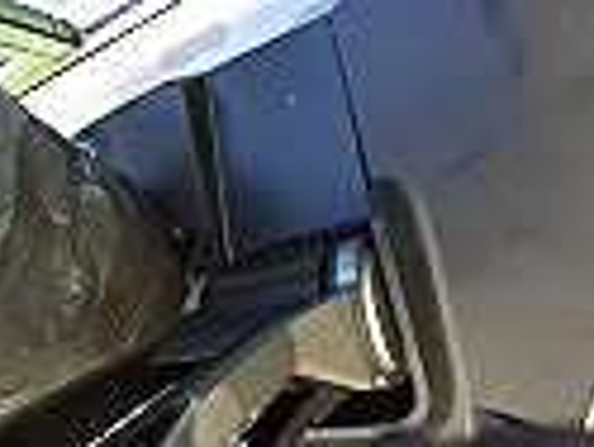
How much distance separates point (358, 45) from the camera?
0.411 meters

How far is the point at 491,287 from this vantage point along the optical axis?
1.208ft

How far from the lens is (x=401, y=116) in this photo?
39.5 centimetres

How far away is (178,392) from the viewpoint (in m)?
0.189

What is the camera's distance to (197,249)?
1.582 ft

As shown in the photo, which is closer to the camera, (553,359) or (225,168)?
(553,359)

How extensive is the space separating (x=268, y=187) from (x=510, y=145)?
24.0cm

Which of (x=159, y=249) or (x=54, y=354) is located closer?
(x=54, y=354)

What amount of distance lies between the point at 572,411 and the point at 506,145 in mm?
220

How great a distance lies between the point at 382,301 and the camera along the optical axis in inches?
13.62

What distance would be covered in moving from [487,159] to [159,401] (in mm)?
320

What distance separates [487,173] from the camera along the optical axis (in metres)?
0.373

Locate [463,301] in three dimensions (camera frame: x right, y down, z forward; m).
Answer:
(0.141, 0.067, 0.373)

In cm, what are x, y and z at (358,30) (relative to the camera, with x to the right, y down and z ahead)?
(5.8, -18.3, 41.0)

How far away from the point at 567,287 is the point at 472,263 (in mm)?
71

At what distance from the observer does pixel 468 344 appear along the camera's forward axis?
37.3 centimetres

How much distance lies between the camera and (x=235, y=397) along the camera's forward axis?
0.206 meters

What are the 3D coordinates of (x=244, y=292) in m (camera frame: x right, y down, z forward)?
(-0.044, 0.058, 0.359)

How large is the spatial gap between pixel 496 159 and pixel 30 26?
86.5 cm

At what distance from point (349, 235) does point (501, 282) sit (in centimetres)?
13.9

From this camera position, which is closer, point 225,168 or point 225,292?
point 225,292
